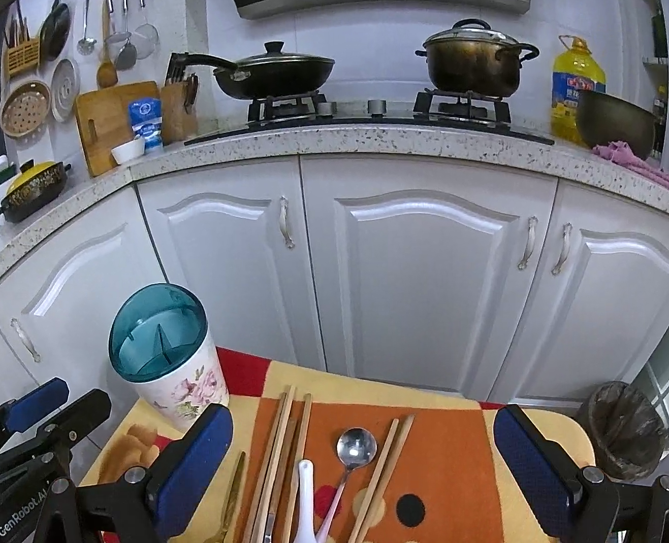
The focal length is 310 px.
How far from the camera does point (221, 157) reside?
535 mm

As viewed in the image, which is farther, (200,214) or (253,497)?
(200,214)

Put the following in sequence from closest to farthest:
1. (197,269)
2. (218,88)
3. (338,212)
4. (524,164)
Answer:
(524,164) < (338,212) < (197,269) < (218,88)

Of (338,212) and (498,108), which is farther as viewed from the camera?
(498,108)

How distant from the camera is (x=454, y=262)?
54.7cm

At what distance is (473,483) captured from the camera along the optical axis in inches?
9.08

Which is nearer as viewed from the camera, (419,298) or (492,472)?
(492,472)

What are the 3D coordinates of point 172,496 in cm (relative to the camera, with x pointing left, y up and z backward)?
(4.5, -5.6, -5.8)

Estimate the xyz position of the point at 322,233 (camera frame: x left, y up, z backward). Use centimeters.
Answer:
(2.4, 7.4, -59.7)

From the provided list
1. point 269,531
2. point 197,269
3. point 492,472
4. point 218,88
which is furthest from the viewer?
point 218,88

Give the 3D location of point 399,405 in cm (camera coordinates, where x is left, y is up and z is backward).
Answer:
(-7.2, -15.1, -32.4)

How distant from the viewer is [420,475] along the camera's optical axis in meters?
0.249

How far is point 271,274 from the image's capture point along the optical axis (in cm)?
68.7

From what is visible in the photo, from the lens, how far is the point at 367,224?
22.05 inches

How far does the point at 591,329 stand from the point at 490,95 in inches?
22.41

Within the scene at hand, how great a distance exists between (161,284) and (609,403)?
1000 mm

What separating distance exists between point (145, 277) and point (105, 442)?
440 mm

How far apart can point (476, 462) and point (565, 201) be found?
1.434 ft

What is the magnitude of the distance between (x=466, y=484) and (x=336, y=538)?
13.6 cm

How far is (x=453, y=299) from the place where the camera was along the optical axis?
58.9cm

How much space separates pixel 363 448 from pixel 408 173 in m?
0.410

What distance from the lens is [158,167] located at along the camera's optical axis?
22.84 inches

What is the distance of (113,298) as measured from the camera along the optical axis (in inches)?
24.36
